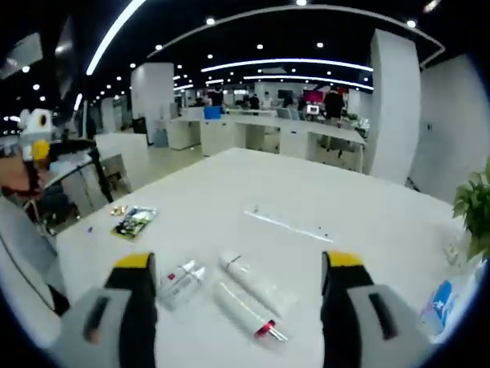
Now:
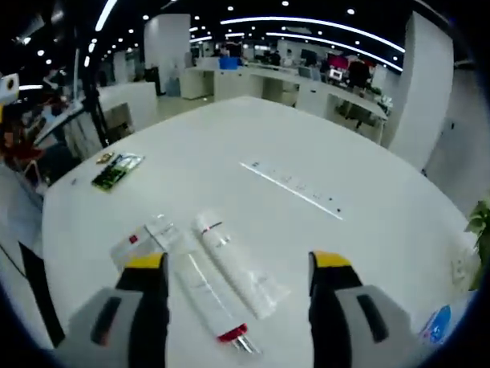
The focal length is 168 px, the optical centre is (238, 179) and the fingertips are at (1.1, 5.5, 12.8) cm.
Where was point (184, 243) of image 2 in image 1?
[214, 275]
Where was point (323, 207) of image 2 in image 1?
[314, 235]
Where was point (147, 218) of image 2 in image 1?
[177, 259]
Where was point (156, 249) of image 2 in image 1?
[193, 281]
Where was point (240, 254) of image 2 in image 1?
[259, 276]
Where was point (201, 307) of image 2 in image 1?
[237, 316]
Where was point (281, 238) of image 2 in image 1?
[287, 262]
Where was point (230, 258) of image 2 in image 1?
[252, 280]
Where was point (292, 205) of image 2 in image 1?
[290, 237]
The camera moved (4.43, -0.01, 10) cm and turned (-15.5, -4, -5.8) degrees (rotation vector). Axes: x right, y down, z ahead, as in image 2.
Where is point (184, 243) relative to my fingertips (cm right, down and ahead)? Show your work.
Match in image 1: (214, 275)
Lens distortion: noticeable, but triangulation still works here
Without the rotation = (214, 275) rotated by (15.5, 4, 5.8) degrees = (221, 219)
Parallax in x = 221 - 184 = 37 px
Pixels from centre = 221 - 238 = -17 px
Depth = (focal length × move right - pixels from centre × move ahead) / parallax = (168 × 4.43 - (-17) × 10) / 37 = (744.24 - (-170)) / 37 = 914.24 / 37 = 24.7 cm
Right of the camera ≈ -8.8 cm
Down from the camera ≈ 10.3 cm
Offset = (right, down, depth) - fingertips = (-8.8, 10.3, 24.7) - (1.1, 5.5, 12.8) = (-9.9, 4.8, 11.9) cm
Between the fingers? no
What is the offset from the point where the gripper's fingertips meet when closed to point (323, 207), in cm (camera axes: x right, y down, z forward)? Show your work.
Match in image 1: (314, 235)
Lens distortion: too large to triangulate
Estimated depth ≈ 31.5 cm
Right of the camera ≈ 17.7 cm
Down from the camera ≈ 5.8 cm
Offset = (right, down, depth) - fingertips = (17.7, 5.8, 31.5) - (1.1, 5.5, 12.8) = (16.6, 0.3, 18.7) cm
Between the fingers? no
